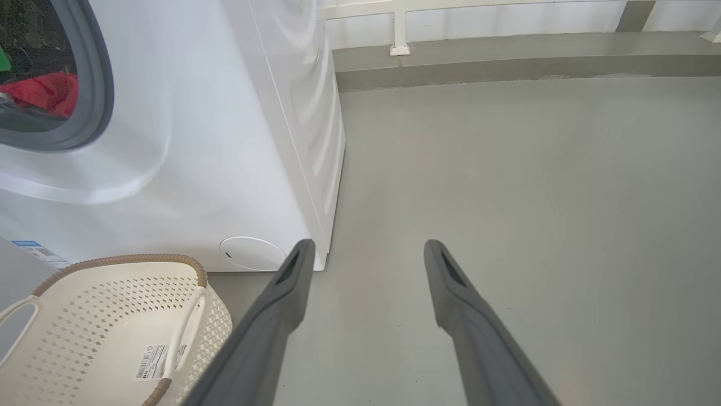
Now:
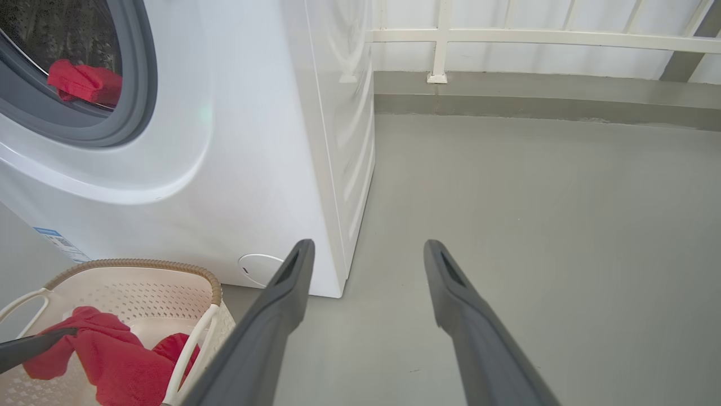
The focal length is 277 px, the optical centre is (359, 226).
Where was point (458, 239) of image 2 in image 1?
[431, 205]
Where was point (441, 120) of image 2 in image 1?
[408, 92]
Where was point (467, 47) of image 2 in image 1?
[426, 15]
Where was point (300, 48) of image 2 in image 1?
[243, 29]
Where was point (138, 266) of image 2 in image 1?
[121, 263]
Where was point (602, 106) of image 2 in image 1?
[561, 63]
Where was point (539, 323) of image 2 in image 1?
[508, 272]
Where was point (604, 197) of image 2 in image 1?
[564, 150]
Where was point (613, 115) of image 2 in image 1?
[572, 71]
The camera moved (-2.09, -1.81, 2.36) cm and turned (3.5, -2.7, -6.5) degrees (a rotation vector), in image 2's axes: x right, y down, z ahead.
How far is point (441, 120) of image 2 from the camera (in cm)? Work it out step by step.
In image 1: (408, 92)
Lens distortion: small
With the camera's turn undone = (408, 92) rotated by (-3.5, 2.7, 6.5) degrees = (434, 118)
Disparity in x = 434 − 441 = -7 px, too small to triangulate
Depth ≈ 98.4 cm
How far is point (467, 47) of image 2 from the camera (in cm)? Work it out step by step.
In image 1: (426, 15)
Lens distortion: small
With the camera's turn undone = (426, 15) rotated by (-3.5, 2.7, 6.5) degrees = (459, 47)
Disparity in x = 459 − 467 = -8 px, too small to triangulate
Depth ≈ 105.8 cm
